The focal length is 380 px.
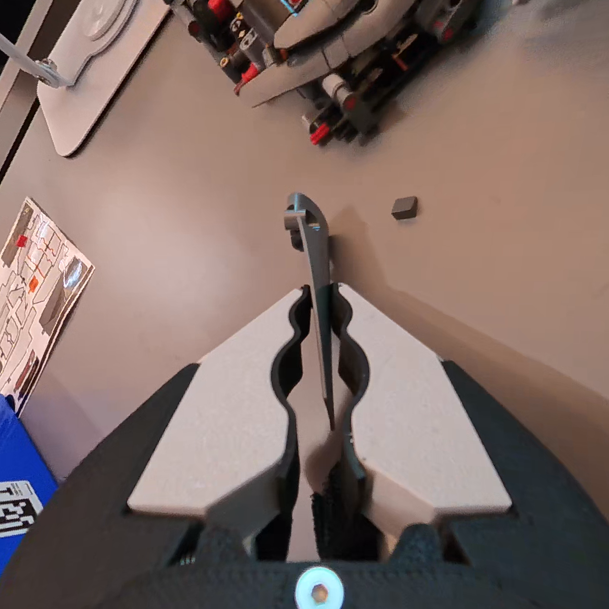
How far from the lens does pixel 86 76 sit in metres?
0.346

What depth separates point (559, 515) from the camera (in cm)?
5.8

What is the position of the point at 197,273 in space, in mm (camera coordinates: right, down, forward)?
(-56, -14, 208)

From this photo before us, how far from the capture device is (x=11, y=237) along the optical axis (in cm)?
36.5

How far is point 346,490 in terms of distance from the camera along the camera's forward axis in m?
0.075

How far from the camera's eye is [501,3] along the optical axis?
0.148 metres

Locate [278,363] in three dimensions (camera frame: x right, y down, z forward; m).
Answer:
(-0.006, 0.015, 0.094)

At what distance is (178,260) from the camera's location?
8.67 inches

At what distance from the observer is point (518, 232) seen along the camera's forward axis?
0.122 metres

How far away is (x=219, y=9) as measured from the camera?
7.79 inches

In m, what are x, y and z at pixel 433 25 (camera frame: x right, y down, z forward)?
(0.048, -0.101, 0.145)

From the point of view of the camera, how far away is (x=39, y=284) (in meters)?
0.308

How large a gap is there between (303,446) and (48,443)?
197 millimetres

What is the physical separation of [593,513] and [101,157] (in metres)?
0.347
